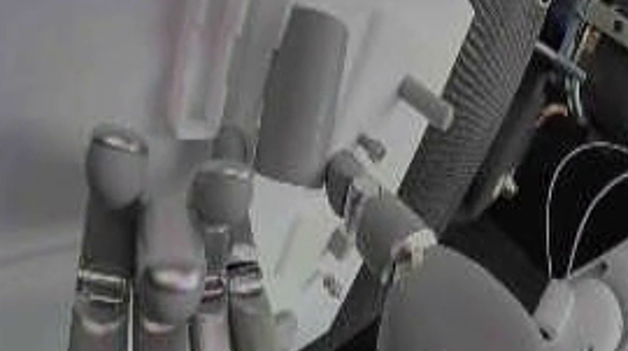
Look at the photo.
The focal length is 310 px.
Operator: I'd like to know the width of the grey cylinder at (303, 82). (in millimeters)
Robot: 30 mm.
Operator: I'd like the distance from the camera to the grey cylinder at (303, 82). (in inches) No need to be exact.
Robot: 5 in.
